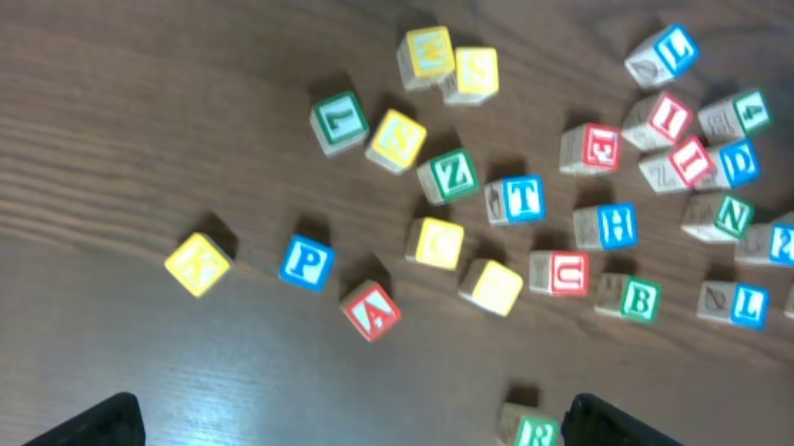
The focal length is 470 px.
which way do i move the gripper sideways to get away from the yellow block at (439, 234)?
left
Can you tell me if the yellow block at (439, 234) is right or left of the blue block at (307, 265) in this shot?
right
